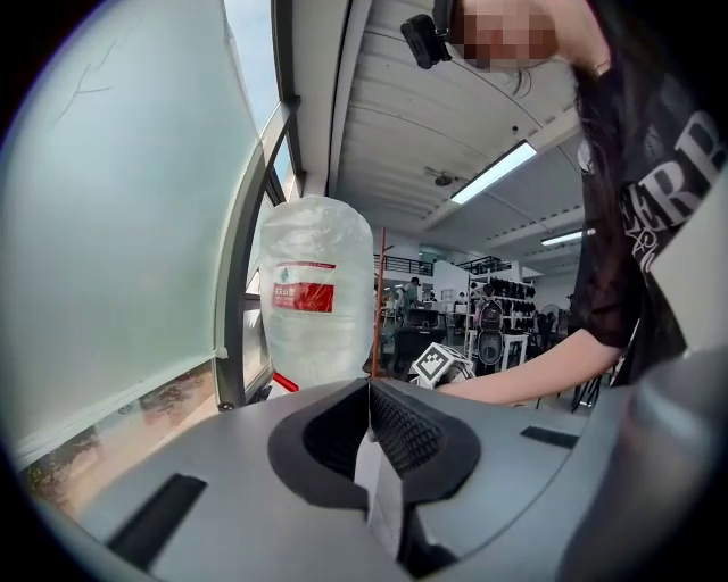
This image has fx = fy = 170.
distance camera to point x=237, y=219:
70.2 centimetres
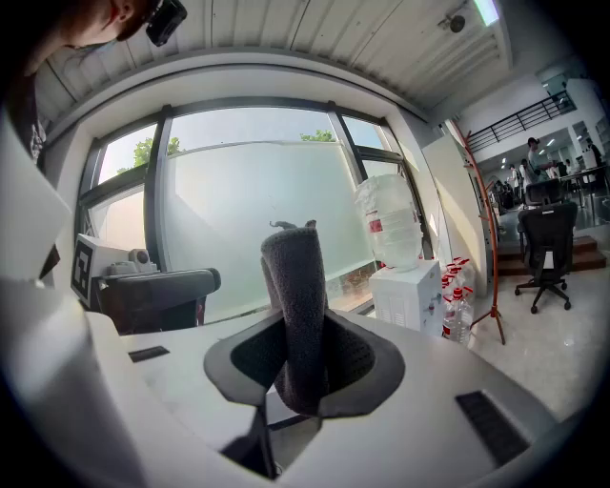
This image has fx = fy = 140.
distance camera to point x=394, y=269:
66.8 centimetres
